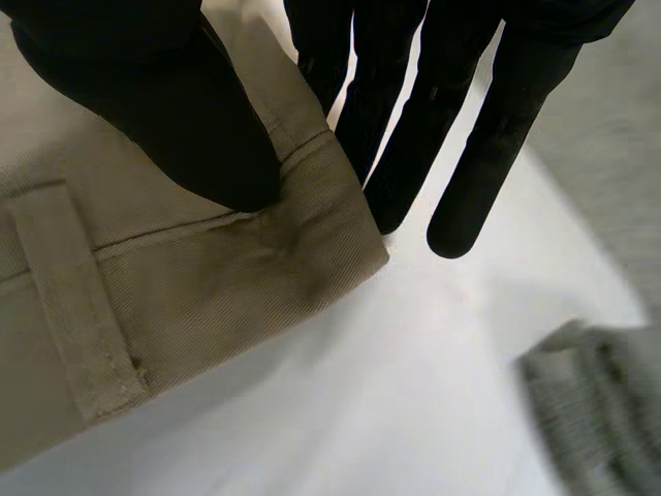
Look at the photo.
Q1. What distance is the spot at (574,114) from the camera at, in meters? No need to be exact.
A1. 0.55 m, roughly.

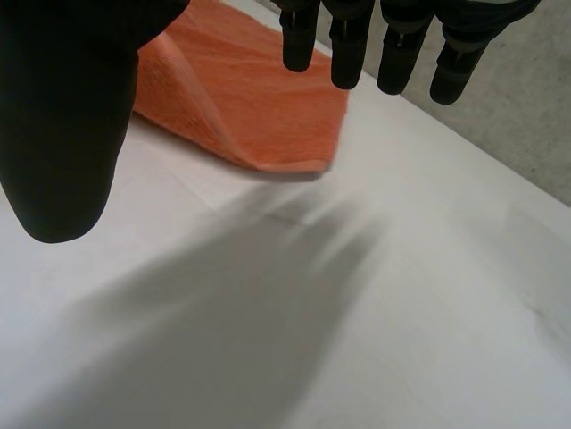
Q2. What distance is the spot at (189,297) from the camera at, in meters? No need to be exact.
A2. 0.16 m, roughly.

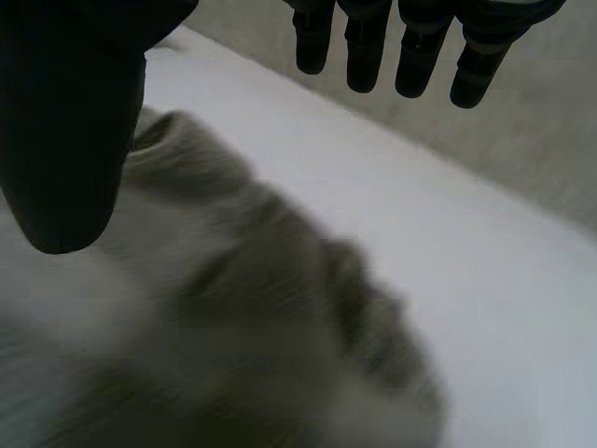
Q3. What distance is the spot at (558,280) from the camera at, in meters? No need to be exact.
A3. 0.45 m, roughly.

